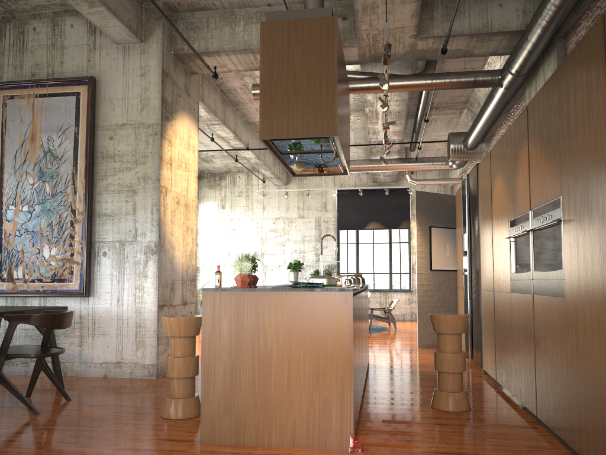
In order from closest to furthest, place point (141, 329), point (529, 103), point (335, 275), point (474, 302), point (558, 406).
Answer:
point (558, 406)
point (529, 103)
point (141, 329)
point (474, 302)
point (335, 275)

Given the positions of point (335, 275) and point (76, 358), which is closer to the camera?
point (76, 358)

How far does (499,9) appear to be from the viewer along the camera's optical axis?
708cm

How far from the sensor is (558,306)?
4198mm

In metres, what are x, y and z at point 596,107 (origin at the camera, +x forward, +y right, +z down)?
(3.40, 1.91, -0.89)

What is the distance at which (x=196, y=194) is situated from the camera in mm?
8682

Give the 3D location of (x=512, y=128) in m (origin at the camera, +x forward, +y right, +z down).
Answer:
(5.62, 2.24, -1.24)

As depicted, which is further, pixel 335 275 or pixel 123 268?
pixel 335 275

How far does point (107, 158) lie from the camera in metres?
7.42

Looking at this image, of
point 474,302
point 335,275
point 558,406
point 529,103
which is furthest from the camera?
point 335,275

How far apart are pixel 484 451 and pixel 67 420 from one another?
3.76m

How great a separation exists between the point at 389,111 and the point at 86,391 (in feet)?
24.3

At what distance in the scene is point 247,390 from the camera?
4230 mm

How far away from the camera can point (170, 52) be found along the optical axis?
7697 mm

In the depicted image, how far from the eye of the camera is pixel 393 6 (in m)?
6.42

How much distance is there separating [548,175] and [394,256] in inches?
531

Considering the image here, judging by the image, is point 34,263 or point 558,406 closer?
point 558,406

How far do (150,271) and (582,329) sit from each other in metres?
5.38

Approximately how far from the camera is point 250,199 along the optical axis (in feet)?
61.1

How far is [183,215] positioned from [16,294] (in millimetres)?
2567

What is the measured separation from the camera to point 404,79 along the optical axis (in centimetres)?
801

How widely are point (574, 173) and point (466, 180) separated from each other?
15.7 ft

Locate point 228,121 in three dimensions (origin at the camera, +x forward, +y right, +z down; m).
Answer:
(11.59, -1.64, -2.71)
